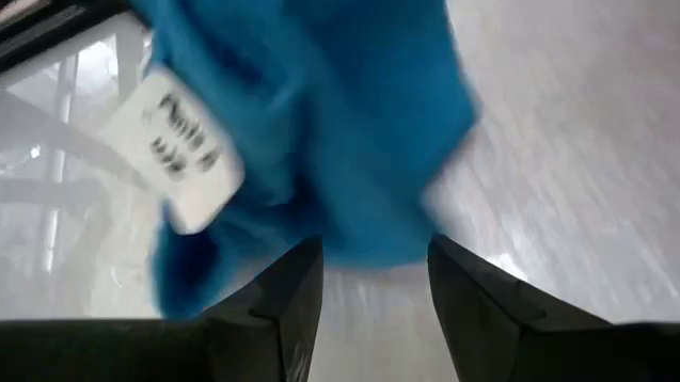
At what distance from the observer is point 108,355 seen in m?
0.035

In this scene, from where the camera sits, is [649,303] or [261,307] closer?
[261,307]

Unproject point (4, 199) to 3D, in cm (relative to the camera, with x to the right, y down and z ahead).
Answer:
(-31.0, 0.7, 31.8)

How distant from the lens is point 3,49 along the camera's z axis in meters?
0.376

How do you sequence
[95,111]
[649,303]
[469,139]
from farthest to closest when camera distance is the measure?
[95,111] → [469,139] → [649,303]

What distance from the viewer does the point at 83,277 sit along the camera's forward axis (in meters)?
0.255

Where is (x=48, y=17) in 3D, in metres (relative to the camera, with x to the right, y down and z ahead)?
(-0.306, -0.182, 0.362)

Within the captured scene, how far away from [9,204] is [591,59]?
47.5 cm

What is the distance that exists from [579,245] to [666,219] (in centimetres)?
3.9

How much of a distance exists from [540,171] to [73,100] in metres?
0.416

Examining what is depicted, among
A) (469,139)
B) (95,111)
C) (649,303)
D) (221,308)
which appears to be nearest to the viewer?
(221,308)

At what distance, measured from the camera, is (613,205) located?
170mm

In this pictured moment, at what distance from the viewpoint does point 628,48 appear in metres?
0.201

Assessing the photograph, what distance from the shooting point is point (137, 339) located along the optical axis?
3.5cm

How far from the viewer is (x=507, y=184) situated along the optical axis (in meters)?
0.191

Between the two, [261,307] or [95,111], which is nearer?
[261,307]

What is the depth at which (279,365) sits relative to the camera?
0.062 meters

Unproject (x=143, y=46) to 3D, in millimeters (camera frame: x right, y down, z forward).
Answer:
(-196, -144, 344)

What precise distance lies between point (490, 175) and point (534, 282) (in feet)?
0.201

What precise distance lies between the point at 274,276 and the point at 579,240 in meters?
0.162

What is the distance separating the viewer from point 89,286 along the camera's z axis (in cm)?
25.1

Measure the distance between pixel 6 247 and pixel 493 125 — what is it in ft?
1.299

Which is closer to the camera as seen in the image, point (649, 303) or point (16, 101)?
point (649, 303)
